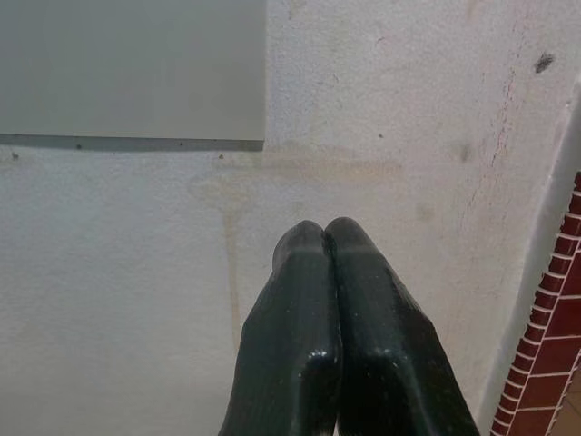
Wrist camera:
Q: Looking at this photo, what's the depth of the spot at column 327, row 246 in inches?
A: 3.2 inches
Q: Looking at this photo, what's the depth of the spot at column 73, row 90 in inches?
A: 12.0 inches
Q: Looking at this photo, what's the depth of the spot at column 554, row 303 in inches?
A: 15.6 inches
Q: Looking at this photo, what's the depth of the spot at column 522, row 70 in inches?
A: 12.9 inches
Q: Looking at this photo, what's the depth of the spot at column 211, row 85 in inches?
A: 12.2 inches
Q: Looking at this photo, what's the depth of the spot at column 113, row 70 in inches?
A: 11.8 inches
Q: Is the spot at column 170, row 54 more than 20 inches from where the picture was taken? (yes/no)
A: no
